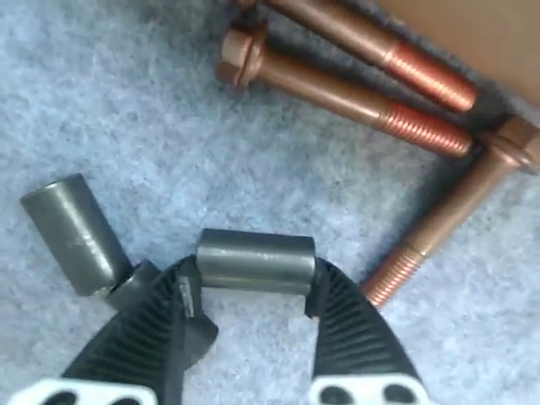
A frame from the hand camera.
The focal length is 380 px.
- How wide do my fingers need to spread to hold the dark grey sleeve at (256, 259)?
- 1.6 centimeters.
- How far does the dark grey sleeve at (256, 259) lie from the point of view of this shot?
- 10.4 centimeters.
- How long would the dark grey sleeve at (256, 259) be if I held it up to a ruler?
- 3.3 centimeters.
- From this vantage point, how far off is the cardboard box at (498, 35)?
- 7.1 centimeters.
